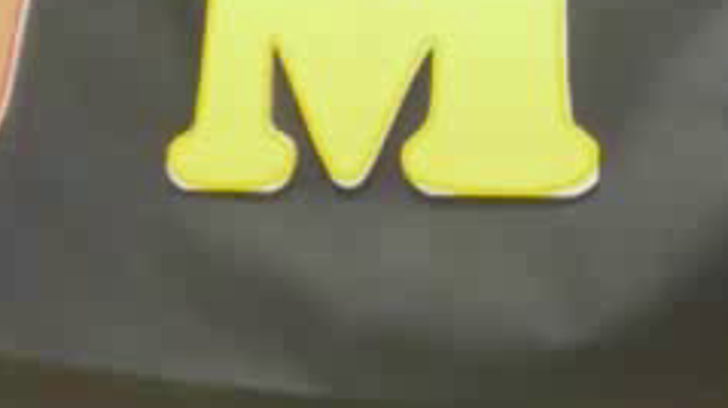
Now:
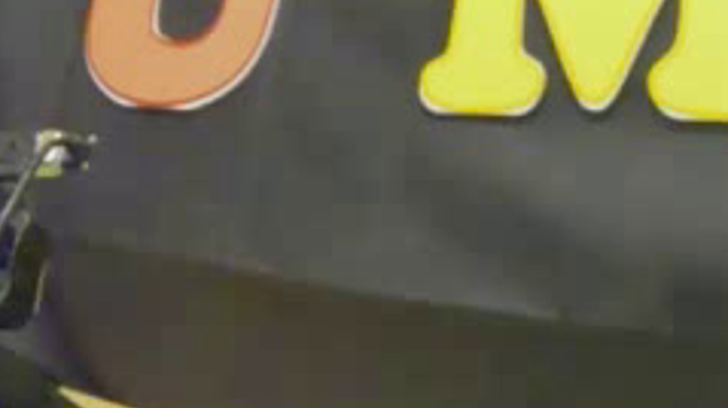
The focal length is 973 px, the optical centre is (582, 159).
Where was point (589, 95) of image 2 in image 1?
[341, 171]
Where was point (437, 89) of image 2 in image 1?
[184, 165]
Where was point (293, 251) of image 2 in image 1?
[46, 333]
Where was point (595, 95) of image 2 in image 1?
[347, 171]
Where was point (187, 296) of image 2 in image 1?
out of view
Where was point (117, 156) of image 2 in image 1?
out of view
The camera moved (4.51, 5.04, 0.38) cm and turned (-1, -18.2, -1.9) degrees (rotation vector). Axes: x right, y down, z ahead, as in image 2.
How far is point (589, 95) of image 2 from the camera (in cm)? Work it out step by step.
Same point in image 1: (341, 171)
Lens distortion: too large to triangulate
Estimated depth ≈ 75.4 cm
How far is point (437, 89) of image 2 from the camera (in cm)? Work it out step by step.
Same point in image 1: (184, 165)
Lens distortion: too large to triangulate
Estimated depth ≈ 80.5 cm
